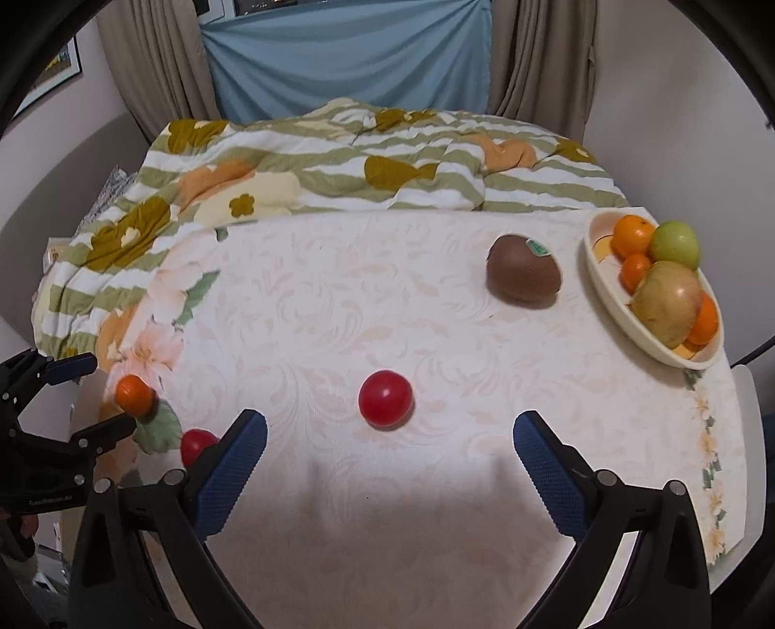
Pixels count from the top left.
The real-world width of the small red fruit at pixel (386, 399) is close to 32 millimetres.
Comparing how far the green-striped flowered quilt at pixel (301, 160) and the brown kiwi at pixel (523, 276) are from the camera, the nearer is the brown kiwi.
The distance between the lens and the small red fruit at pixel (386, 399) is 163 millimetres.
